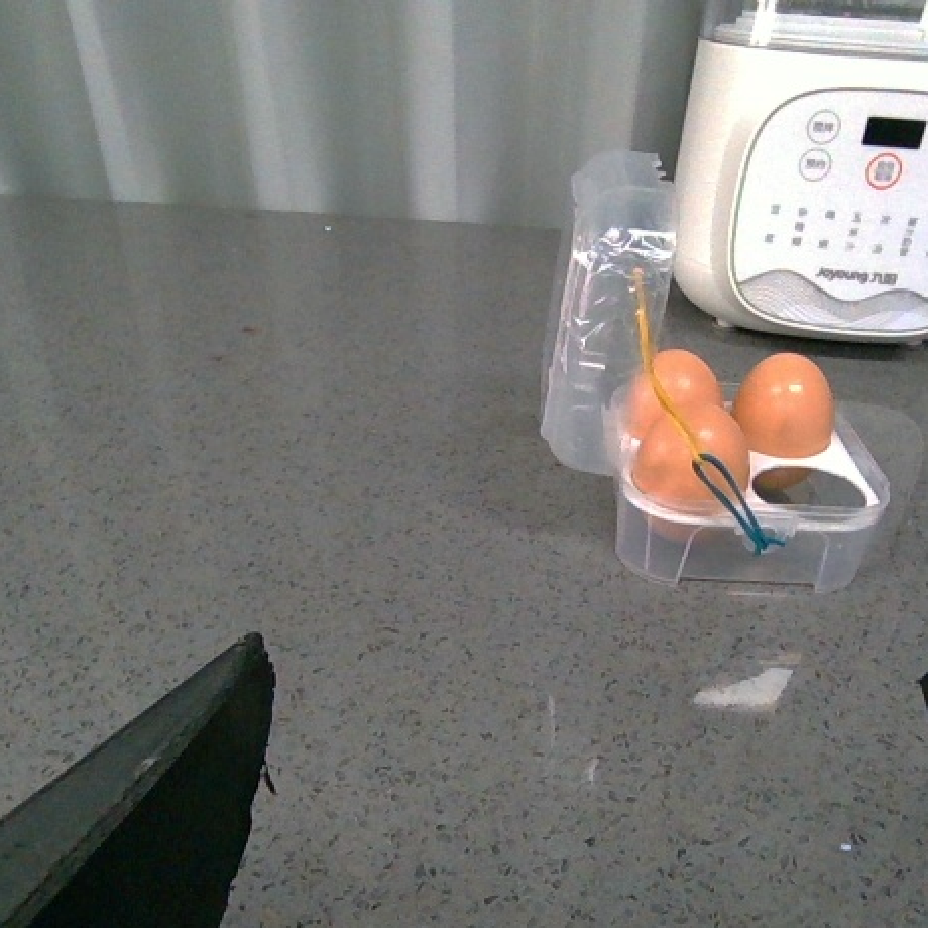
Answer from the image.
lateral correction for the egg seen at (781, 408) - 3.7 in to the right
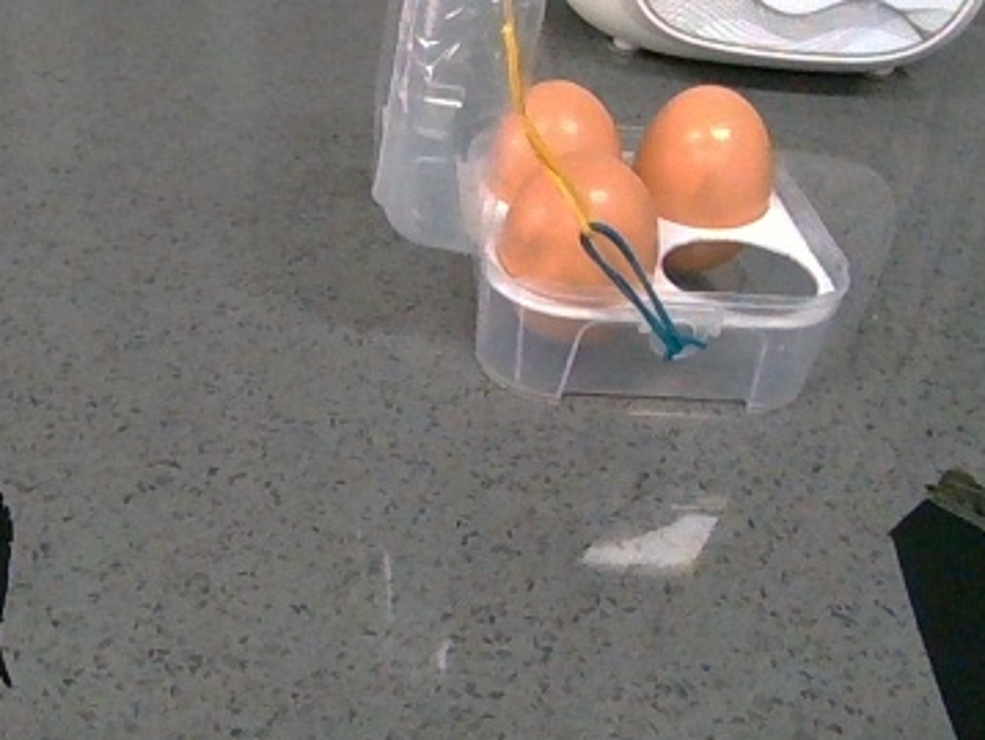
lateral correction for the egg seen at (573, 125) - 2.1 in to the right
